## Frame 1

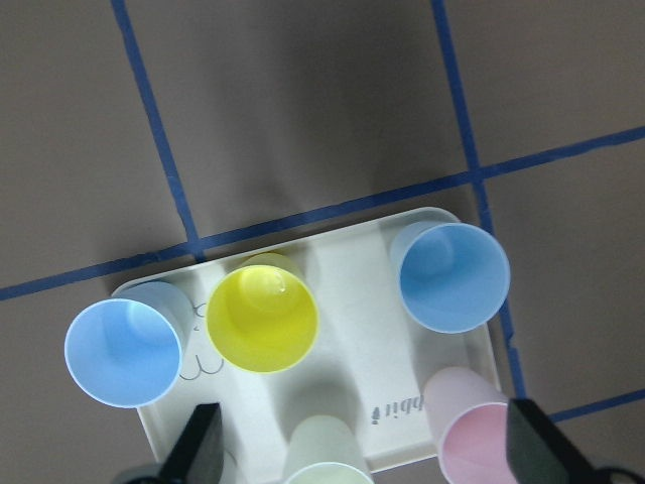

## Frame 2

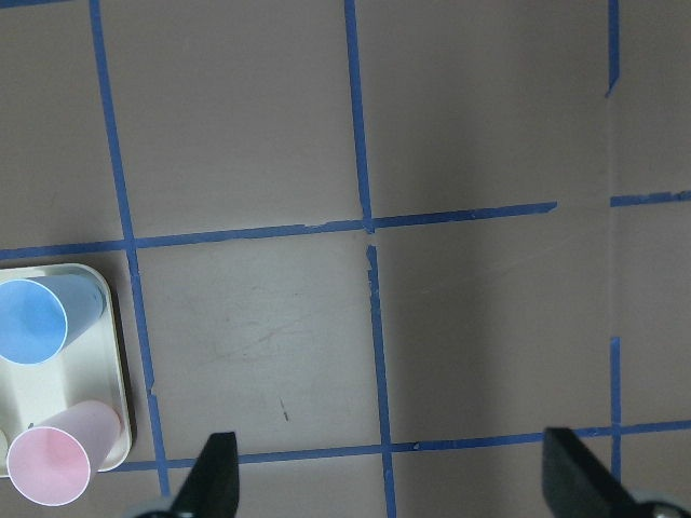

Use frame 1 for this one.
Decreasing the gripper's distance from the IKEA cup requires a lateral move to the left.
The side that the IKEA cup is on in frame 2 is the left.
